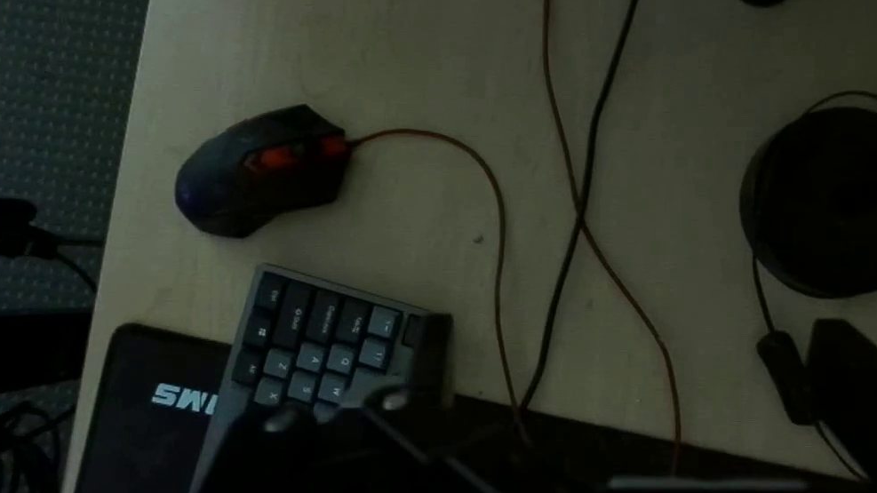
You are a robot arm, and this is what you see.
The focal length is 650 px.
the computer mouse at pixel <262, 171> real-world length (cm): 12
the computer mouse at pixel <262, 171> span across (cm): 6
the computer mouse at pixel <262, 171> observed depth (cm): 41
